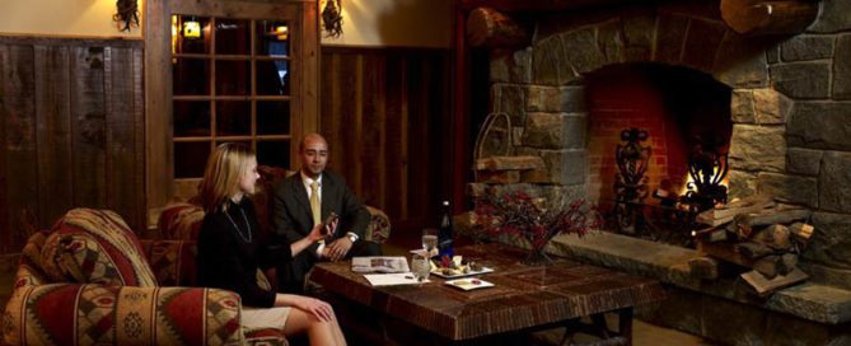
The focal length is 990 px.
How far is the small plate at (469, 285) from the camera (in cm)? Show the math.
Opposite edges: (444, 282), (494, 285)
Actual size: about 19.6 cm
Size in pixels = sqrt((494 - 444)^2 + (285 - 282)^2) = 50 px
Distance from the camera = focal length * actual size / size in pixels = 990 * 19.6 / 50 = 388.1 cm
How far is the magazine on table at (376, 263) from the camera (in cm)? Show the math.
Opposite edges: (350, 264), (408, 264)
Actual size: about 23.8 cm
Size in pixels = 408 - 350 = 58 px
Distance from the camera = focal length * actual size / size in pixels = 990 * 23.8 / 58 = 406.2 cm
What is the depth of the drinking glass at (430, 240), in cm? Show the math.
Opposite edges: (430, 228), (430, 256)
Actual size: about 11.7 cm
Size in pixels = 256 - 228 = 28 px
Distance from the camera = focal length * actual size / size in pixels = 990 * 11.7 / 28 = 413.7 cm
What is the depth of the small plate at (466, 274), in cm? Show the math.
Opposite edges: (431, 275), (494, 269)
Actual size: about 25.7 cm
Size in pixels = sqrt((494 - 431)^2 + (275 - 269)^2) = 63 px
Distance from the camera = focal length * actual size / size in pixels = 990 * 25.7 / 63 = 403.9 cm
